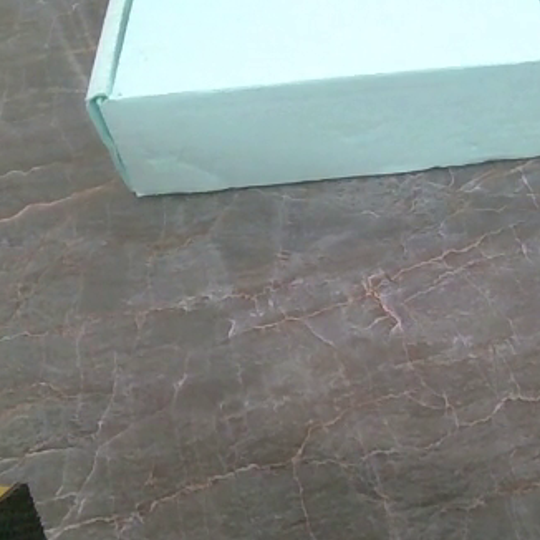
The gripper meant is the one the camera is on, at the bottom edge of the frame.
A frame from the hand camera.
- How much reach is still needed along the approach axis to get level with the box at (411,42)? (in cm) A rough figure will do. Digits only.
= 15
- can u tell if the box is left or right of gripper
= right
